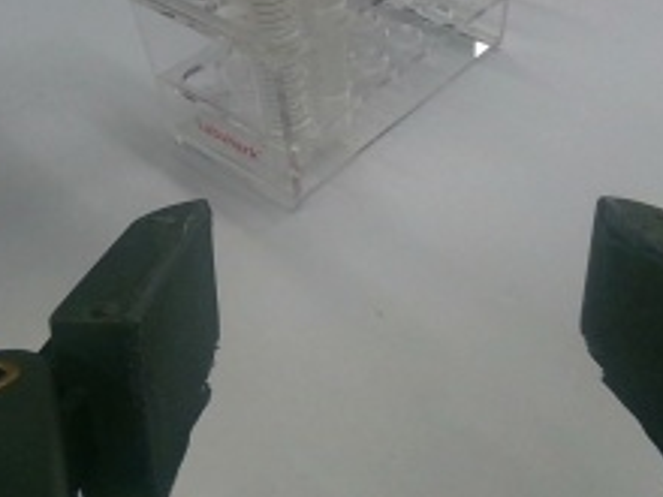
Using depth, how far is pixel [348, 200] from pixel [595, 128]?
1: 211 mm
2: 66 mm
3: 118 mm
3: 118 mm
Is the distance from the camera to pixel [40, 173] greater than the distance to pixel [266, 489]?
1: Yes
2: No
1: Yes
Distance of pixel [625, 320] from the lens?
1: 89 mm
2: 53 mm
1: 89 mm
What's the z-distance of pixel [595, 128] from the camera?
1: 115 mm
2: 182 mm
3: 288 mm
3: 288 mm
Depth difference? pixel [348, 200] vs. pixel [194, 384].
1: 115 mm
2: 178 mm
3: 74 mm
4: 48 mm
2: 178 mm
